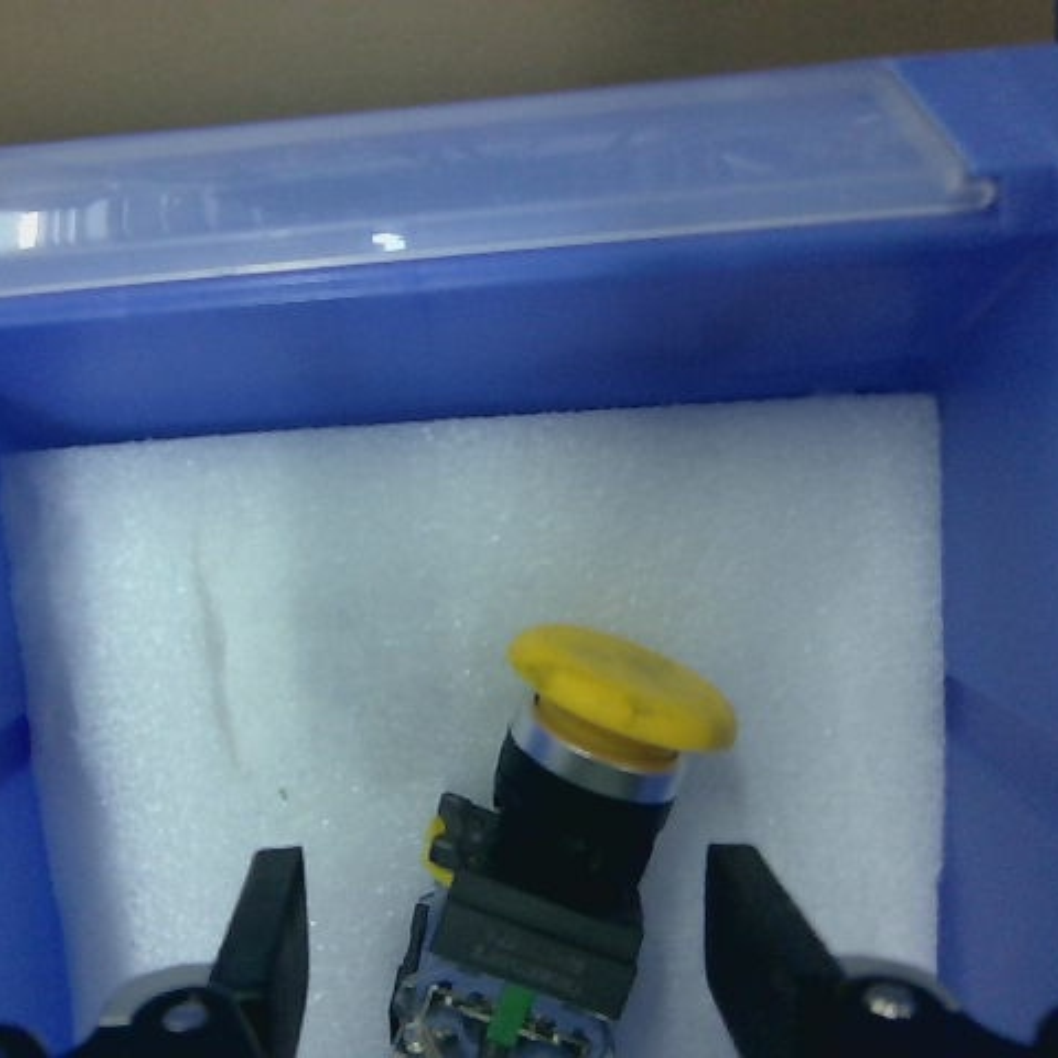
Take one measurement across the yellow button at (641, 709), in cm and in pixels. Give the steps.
Physical size ≈ 3.5 cm
Edges: (510, 652), (724, 746)
Apparent size = sqrt((724 - 510)^2 + (746 - 652)^2) = 234 px
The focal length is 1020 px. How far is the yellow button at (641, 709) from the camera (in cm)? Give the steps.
Distance = focal length * physical size / apparent size = 1020 * 3.5 / 234 = 15.3 cm
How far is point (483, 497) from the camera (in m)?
0.187
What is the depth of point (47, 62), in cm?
21.1
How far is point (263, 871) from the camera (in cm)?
14.6
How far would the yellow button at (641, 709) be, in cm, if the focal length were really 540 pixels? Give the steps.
Distance = focal length * physical size / apparent size = 540 * 3.5 / 234 = 8.1 cm
